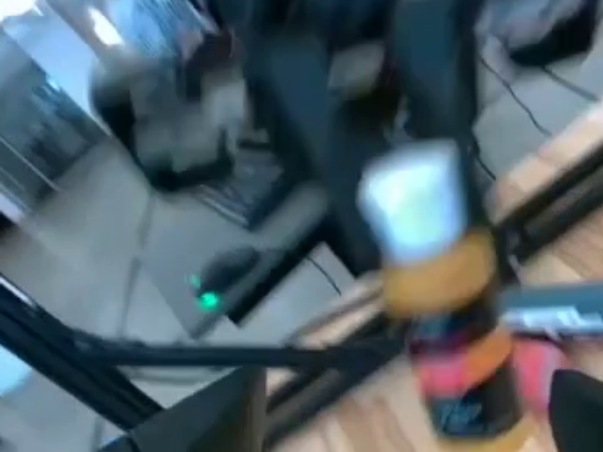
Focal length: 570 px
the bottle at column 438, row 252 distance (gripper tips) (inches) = 2
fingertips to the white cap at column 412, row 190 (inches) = right: 0, then up: 1, then forward: 2
